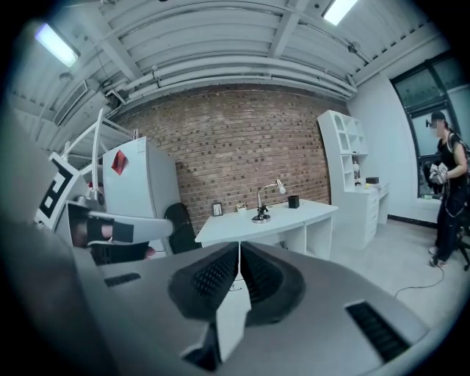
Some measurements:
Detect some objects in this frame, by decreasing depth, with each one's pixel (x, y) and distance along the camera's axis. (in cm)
1. small photo frame: [217, 207]; 126.6 cm
2. dark box: [294, 203]; 103.0 cm
3. black chair: [182, 239]; 90.7 cm
4. silver desk lamp: [261, 218]; 87.2 cm

